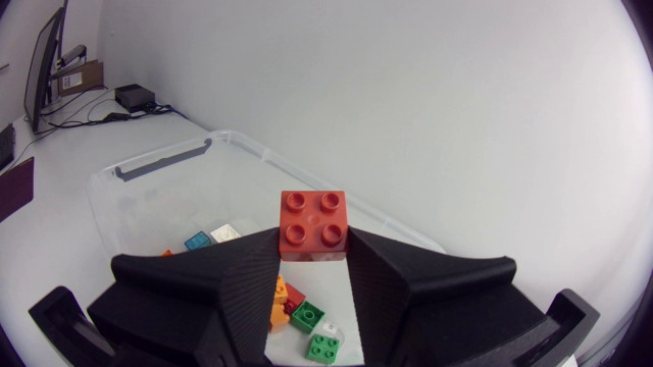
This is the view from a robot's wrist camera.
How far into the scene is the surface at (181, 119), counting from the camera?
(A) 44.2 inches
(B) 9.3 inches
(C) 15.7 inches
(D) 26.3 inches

(D) 26.3 inches

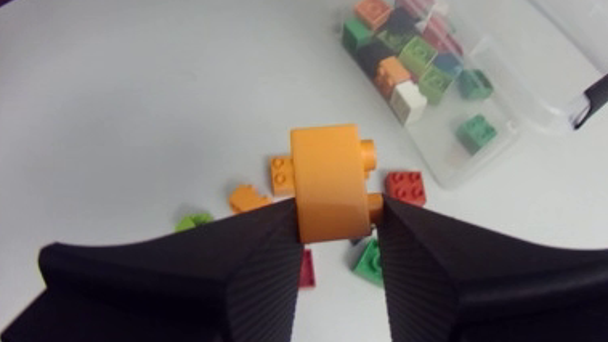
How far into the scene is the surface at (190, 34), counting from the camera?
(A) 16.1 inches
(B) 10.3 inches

(A) 16.1 inches

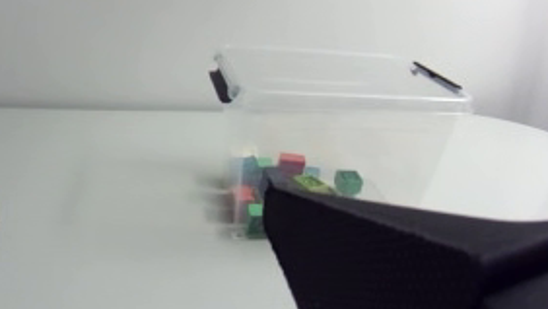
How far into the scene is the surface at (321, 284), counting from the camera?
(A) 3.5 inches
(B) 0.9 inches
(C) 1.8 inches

(A) 3.5 inches

